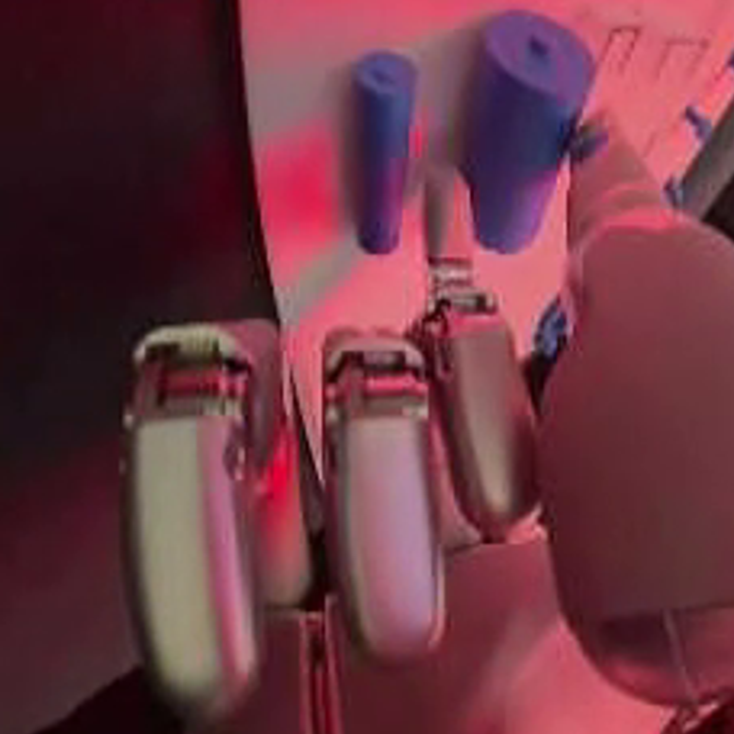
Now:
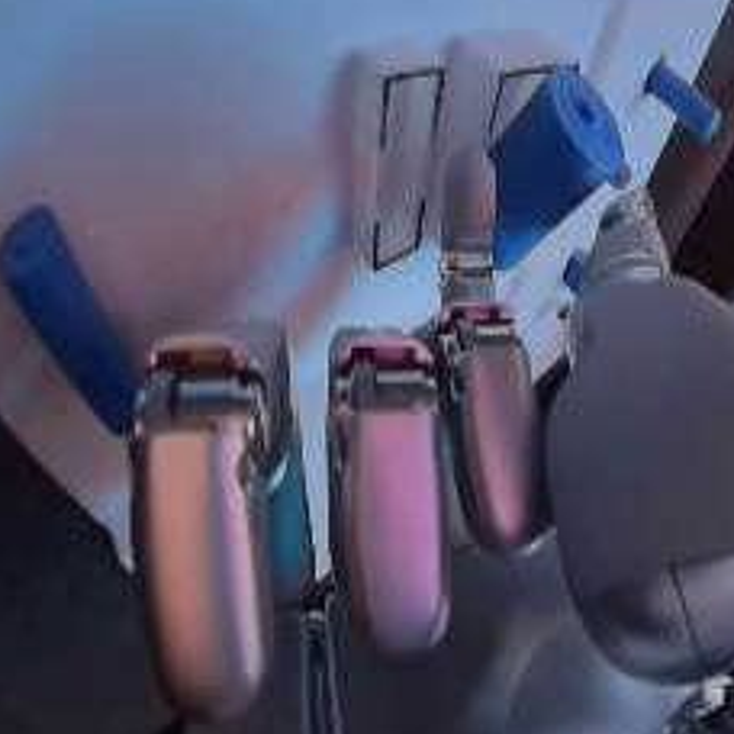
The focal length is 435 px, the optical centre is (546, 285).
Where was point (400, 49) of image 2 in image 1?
[609, 2]
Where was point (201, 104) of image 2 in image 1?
[495, 4]
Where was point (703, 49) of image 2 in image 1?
out of view
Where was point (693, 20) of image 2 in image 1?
out of view
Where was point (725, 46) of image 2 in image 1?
out of view
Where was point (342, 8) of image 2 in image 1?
out of view
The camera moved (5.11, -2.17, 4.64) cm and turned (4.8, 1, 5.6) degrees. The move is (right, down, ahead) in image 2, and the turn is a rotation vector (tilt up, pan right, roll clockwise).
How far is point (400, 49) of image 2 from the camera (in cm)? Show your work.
Match in image 1: (609, 2)
Lens distortion: too large to triangulate
Estimated depth ≈ 10.5 cm
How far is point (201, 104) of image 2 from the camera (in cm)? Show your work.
Match in image 1: (495, 4)
Lens distortion: too large to triangulate
Estimated depth ≈ 7.2 cm
